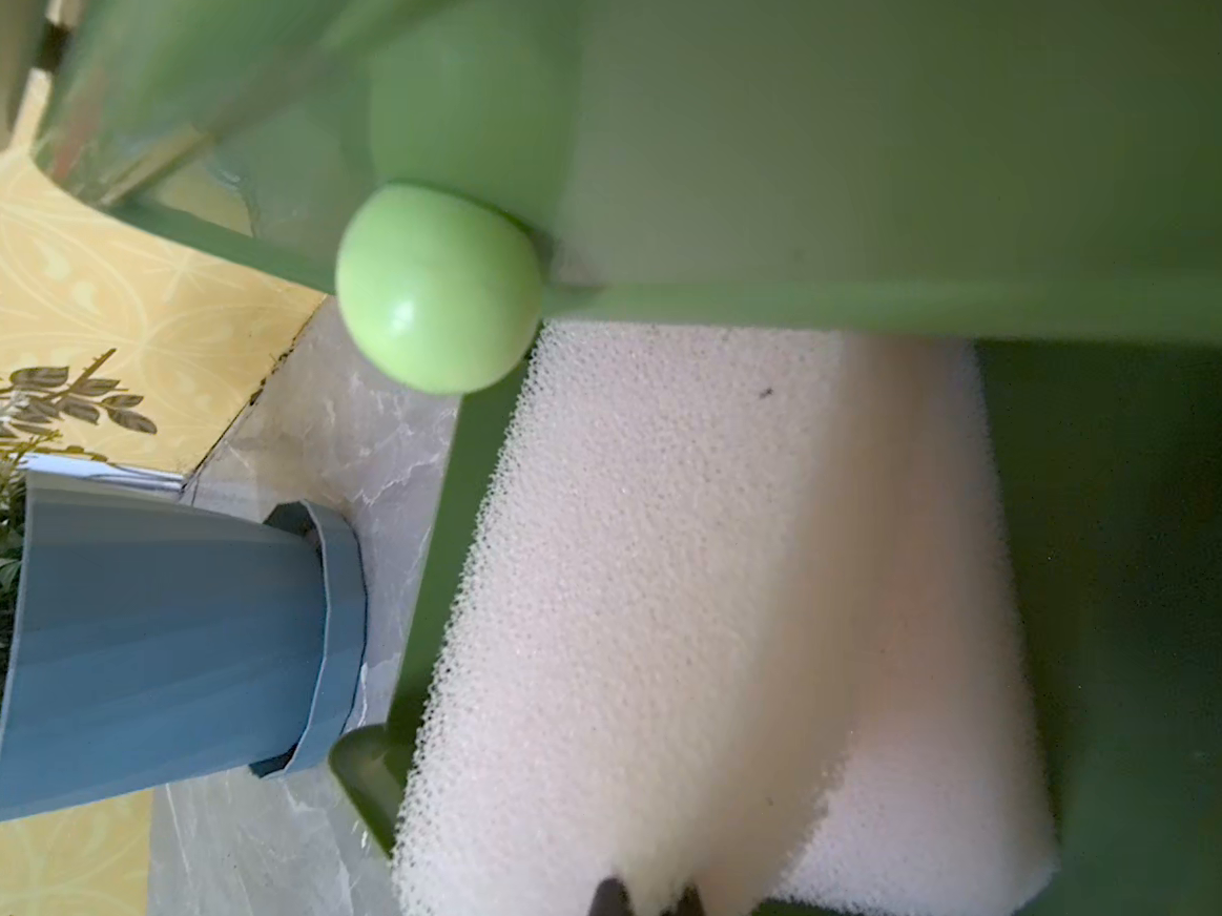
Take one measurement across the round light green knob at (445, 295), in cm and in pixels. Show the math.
True span ≈ 2.2 cm
Edges: (337, 259), (536, 325)
Span in pixels = sqrt((536 - 337)^2 + (325 - 259)^2) = 210 px
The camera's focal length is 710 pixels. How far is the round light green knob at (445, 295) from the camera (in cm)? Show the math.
Distance = focal length * true span / span in pixels = 710 * 2.2 / 210 = 7.4 cm
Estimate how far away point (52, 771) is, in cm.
26.7
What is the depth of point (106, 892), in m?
0.559
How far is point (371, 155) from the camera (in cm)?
7.2
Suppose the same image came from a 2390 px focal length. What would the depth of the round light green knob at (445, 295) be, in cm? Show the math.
Distance = focal length * true span / span in pixels = 2390 * 2.2 / 210 = 25.0 cm
